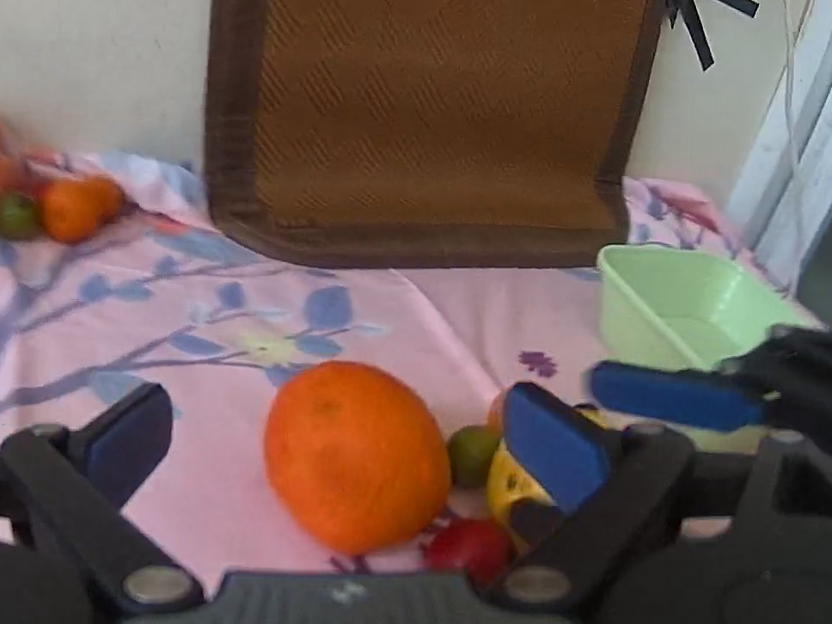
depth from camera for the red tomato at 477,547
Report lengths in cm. I'd estimate 21.6 centimeters.
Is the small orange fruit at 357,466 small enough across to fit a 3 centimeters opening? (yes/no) No
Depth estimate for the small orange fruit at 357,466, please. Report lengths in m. Roughly 0.207 meters from the viewpoint.
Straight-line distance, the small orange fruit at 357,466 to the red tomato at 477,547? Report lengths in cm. It's about 5.9 centimeters.
